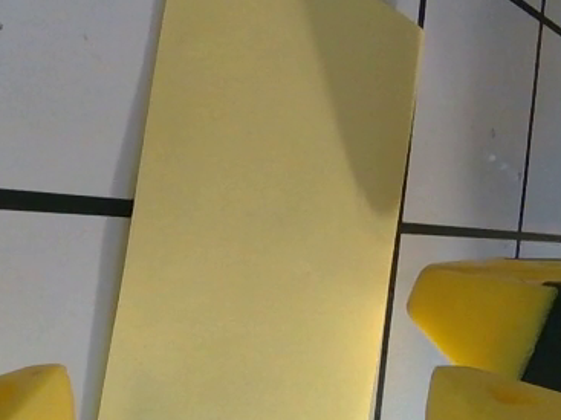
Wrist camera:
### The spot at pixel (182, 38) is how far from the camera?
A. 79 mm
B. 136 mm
B

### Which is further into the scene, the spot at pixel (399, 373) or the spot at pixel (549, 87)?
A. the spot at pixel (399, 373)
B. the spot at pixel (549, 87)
B

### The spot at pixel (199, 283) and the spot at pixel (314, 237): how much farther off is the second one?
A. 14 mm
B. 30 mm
B

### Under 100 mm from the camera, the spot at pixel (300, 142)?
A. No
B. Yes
A

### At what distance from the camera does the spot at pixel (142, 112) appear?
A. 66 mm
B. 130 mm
B

